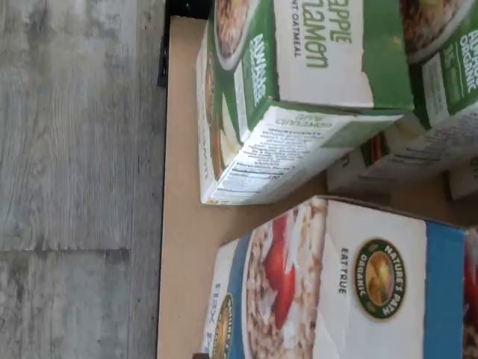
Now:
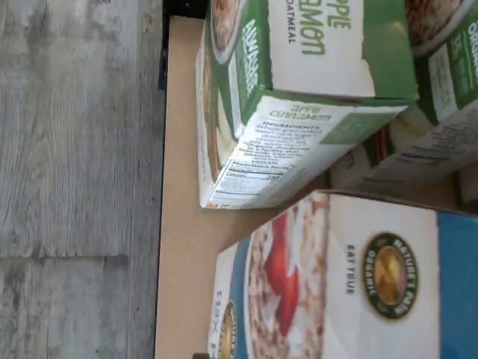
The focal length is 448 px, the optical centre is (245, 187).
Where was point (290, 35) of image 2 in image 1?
[296, 49]
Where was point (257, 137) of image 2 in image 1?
[261, 141]
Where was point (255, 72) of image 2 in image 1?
[263, 83]
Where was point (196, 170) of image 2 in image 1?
[197, 168]
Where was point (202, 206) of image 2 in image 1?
[203, 202]
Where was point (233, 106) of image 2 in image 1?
[239, 112]
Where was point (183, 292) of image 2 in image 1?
[184, 285]
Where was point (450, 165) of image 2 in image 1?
[441, 165]
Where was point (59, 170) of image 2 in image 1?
[60, 166]
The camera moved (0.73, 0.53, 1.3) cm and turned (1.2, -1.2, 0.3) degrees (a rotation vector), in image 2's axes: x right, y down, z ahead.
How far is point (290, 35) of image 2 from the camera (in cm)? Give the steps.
In image 1: (296, 49)
Lens distortion: small
With the camera's turn undone = (296, 49) rotated by (-1.2, 1.2, -0.3) degrees = (304, 59)
Parallax in y = 59 - 35 = 24 px
Pixels from centre = 59 - 187 = -128 px
Depth = (focal length × move down - pixels from centre × move ahead) / parallax = (448 × 0.53 - (-128) × 1.3) / 24 = (237.44 - (-166.4)) / 24 = 403.84 / 24 = 16.8 cm
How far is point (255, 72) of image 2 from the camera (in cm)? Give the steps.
In image 1: (263, 83)
Lens distortion: small
With the camera's turn undone = (263, 83) rotated by (-1.2, 1.2, -0.3) degrees = (272, 93)
Parallax in y = 93 - 72 = 21 px
Pixels from centre = 93 - 187 = -94 px
Depth = (focal length × move down - pixels from centre × move ahead) / parallax = (448 × 0.53 - (-94) × 1.3) / 21 = (237.44 - (-122.2)) / 21 = 359.64 / 21 = 17.1 cm
